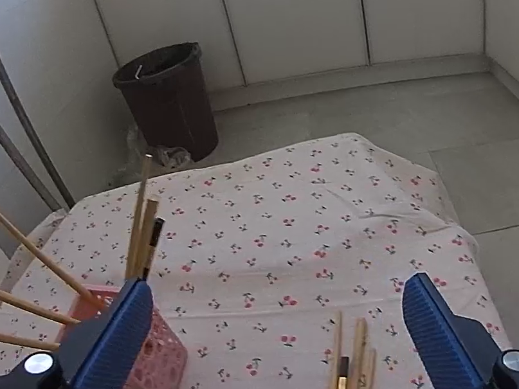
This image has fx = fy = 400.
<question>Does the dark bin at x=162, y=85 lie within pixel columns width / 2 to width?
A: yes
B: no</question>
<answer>B</answer>
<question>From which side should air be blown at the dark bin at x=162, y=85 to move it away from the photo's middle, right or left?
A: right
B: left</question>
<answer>A</answer>
